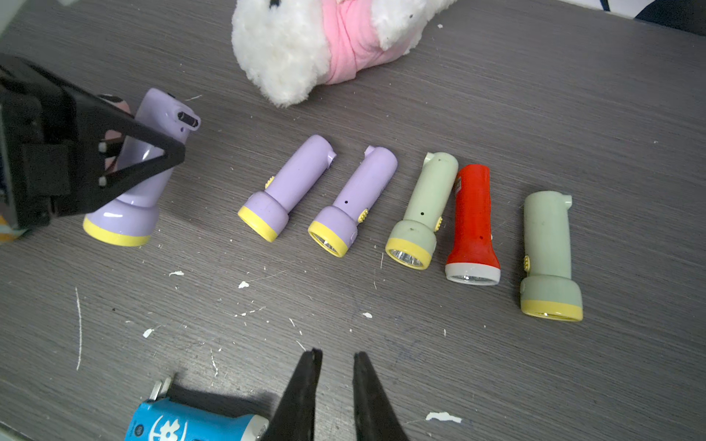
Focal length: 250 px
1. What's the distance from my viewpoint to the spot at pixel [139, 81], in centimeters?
Roughly 33.5 cm
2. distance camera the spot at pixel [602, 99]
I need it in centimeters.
Roughly 31.8 cm
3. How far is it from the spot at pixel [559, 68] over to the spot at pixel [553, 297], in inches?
Roughly 11.6 in
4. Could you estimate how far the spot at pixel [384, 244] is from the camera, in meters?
Roughly 0.276 m
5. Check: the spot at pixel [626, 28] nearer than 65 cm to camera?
Yes
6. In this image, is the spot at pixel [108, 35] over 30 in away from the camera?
No
